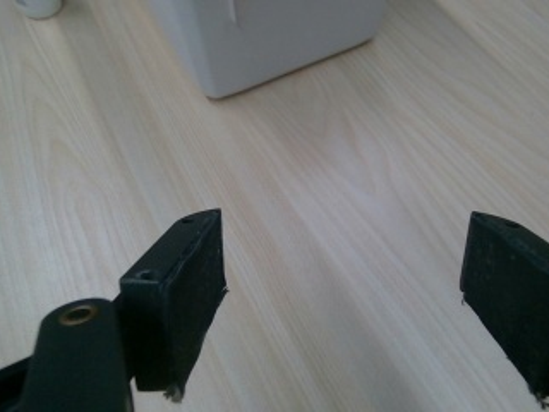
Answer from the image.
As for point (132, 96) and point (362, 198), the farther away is point (132, 96).
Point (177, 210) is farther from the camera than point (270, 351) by 3.9 centimeters.
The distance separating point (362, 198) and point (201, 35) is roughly 14.2 centimeters.
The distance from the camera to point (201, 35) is 22.4 centimeters.
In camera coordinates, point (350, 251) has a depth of 23.2 centimeters.
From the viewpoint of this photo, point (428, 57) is 30.3 centimeters away.
